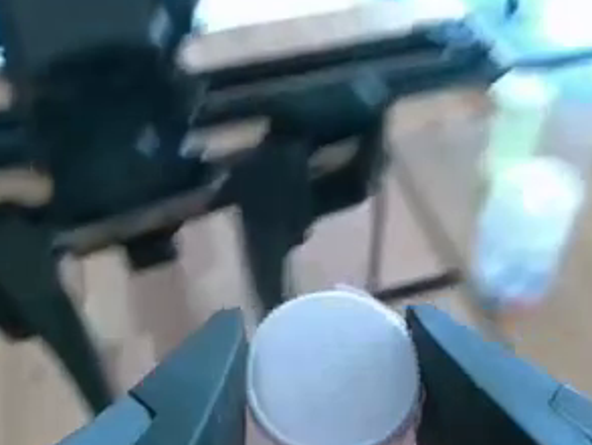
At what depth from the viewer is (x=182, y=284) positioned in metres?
0.494

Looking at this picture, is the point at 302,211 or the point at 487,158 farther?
the point at 487,158

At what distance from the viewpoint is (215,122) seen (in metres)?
0.627

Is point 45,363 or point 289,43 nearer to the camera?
point 45,363

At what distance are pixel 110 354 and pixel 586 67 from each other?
36.9cm

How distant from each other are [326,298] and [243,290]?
390 millimetres

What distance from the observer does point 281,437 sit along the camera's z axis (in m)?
0.089

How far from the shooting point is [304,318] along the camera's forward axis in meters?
0.100

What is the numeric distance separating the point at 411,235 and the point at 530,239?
0.833 feet

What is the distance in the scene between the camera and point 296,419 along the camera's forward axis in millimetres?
91

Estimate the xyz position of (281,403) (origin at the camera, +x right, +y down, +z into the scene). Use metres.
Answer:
(-0.002, 0.025, 0.092)

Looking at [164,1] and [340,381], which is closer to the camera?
[340,381]

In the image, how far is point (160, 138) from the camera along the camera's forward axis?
22.9cm

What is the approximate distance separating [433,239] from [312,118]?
0.396 feet

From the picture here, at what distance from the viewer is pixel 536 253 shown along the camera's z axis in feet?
0.898

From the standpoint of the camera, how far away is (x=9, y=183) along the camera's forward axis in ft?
1.896

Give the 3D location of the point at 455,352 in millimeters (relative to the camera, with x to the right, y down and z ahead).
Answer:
(21, 17, 86)
